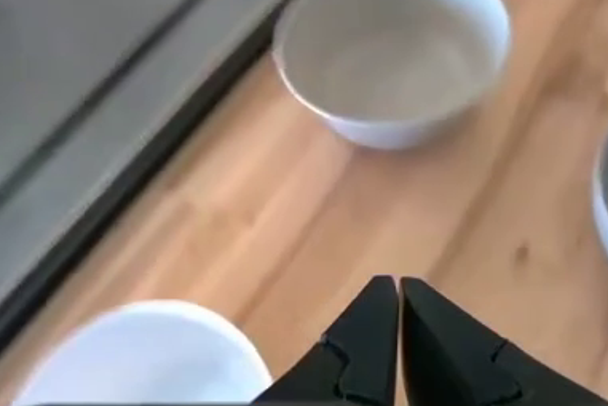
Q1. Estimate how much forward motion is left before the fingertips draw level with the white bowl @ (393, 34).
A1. Roughly 38.7 cm.

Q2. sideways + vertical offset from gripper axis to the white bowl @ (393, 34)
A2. Right 2.8 cm and up 4.5 cm.

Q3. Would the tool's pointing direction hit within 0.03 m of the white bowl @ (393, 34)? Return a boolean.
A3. false

